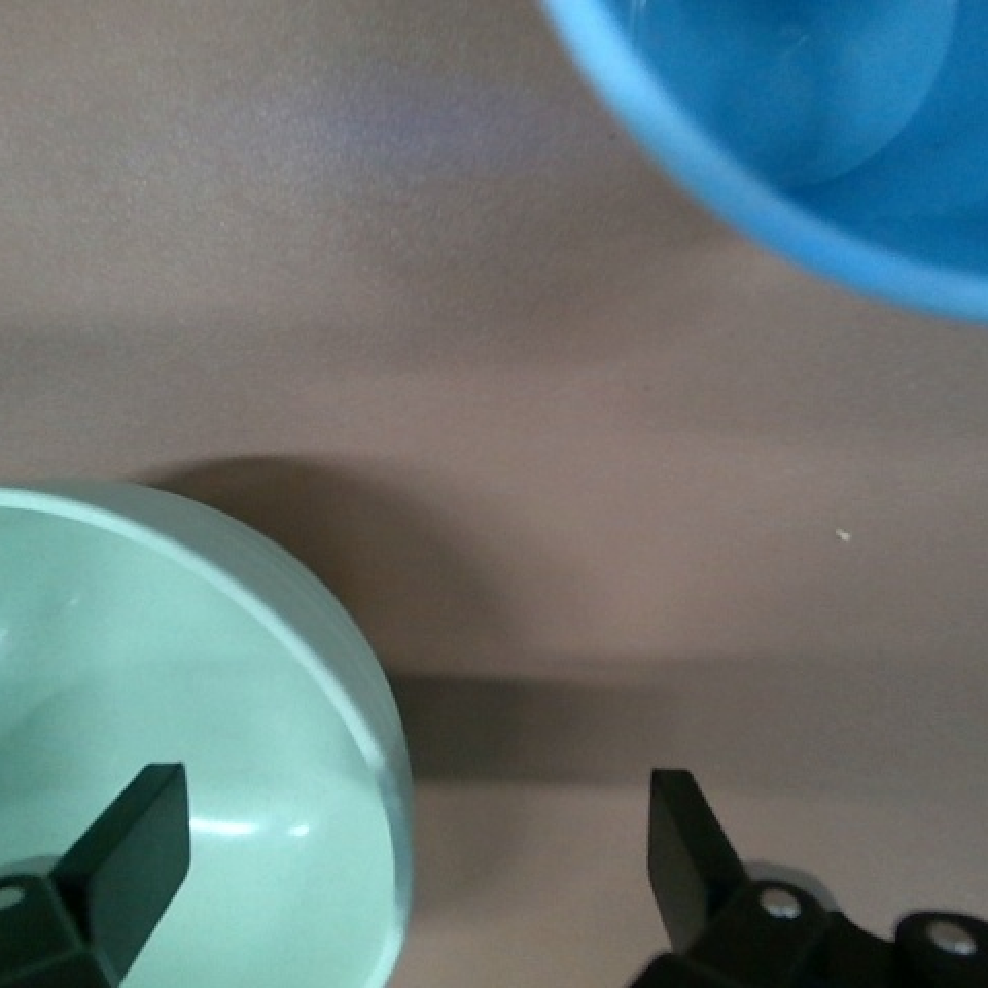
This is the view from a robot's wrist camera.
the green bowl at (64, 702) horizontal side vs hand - Left
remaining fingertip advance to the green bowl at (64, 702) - 3.5 cm
